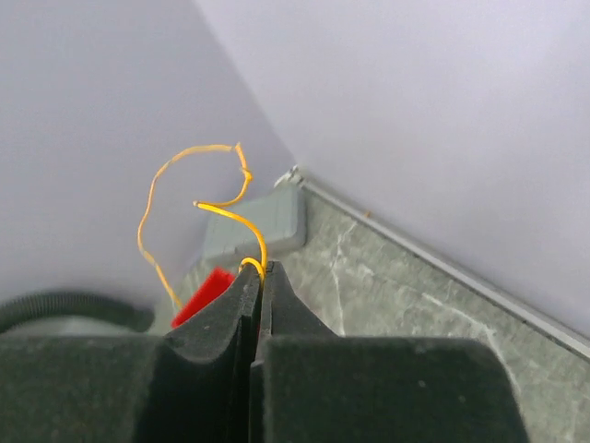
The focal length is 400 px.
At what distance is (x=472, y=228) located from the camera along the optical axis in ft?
1.641

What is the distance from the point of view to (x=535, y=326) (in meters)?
0.488

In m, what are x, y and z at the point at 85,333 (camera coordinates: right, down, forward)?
(-0.394, 0.210, 0.731)

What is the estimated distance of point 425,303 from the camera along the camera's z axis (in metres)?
0.558

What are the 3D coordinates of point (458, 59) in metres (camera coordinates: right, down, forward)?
(0.127, -0.126, 0.314)

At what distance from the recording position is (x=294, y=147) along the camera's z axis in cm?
77.9

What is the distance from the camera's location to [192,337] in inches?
3.07

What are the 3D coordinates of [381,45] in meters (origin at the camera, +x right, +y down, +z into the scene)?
(0.079, -0.161, 0.368)

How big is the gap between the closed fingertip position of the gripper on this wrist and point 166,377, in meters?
0.112

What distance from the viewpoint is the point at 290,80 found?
56.3 centimetres

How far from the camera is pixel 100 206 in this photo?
656 millimetres

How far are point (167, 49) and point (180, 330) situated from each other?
2.029ft

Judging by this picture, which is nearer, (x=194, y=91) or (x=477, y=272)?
(x=477, y=272)

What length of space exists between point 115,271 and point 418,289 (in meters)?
0.529

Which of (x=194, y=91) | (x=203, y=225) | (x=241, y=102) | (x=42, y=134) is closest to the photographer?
(x=42, y=134)

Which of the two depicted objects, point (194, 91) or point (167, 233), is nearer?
point (194, 91)

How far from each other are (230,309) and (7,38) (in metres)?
0.586

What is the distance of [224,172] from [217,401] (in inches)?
28.99

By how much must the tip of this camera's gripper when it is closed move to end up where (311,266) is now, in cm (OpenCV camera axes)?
(3.8, 5.7, 52.9)

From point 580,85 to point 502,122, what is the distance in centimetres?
7.3

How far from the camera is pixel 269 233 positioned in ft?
2.292

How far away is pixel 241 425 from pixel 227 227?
70.0 centimetres

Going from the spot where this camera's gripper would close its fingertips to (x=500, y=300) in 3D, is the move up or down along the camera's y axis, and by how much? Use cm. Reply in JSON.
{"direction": "down", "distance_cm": 8.3}

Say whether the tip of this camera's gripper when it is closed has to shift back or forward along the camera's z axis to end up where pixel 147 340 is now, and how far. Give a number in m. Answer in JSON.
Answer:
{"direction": "back", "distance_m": 0.115}

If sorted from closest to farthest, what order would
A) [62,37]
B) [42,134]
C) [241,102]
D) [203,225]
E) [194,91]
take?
[62,37], [42,134], [194,91], [241,102], [203,225]

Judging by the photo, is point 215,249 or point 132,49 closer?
point 132,49

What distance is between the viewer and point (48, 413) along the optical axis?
0.029m
